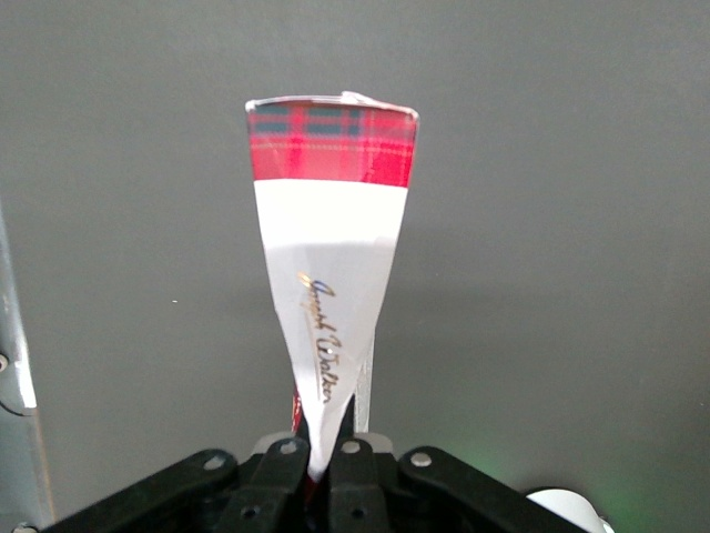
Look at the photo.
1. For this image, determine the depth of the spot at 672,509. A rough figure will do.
approximately 617 millimetres
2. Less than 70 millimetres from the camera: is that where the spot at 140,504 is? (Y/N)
N
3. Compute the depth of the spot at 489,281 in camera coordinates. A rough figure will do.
approximately 513 millimetres
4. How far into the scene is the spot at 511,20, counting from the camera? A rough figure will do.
approximately 437 millimetres
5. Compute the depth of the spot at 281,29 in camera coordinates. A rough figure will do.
approximately 431 millimetres
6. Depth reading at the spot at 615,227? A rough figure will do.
approximately 501 millimetres
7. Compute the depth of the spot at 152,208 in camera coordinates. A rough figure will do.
approximately 472 millimetres
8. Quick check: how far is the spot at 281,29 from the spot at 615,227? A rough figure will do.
approximately 430 millimetres
